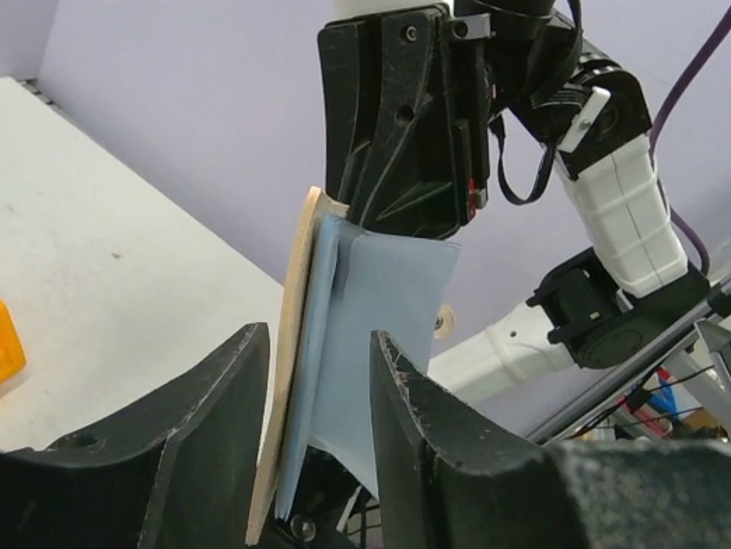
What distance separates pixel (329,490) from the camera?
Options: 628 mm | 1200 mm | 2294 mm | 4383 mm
628 mm
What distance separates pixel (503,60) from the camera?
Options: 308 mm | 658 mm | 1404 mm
308 mm
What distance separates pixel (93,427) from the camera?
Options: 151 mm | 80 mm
80 mm
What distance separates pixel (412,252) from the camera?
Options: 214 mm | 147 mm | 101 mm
214 mm
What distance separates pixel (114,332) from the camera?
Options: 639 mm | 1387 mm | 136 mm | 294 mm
639 mm
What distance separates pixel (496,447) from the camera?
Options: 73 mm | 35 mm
73 mm
